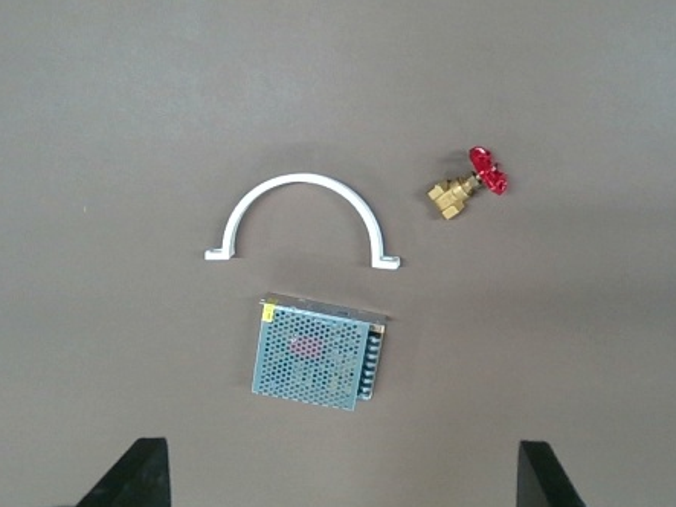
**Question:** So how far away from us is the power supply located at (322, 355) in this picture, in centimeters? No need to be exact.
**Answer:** The camera is 61 centimeters from the power supply located at (322, 355).

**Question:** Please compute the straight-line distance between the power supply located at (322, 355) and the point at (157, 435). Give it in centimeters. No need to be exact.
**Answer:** They're about 23 centimeters apart.

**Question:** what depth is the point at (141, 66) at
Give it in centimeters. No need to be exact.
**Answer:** Roughly 61 centimeters.

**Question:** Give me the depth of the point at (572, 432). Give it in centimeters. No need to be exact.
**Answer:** 63 centimeters or so.

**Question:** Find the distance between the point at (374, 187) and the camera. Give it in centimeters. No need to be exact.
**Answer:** Estimated at 61 centimeters.

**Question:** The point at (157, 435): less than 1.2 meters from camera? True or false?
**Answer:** True.

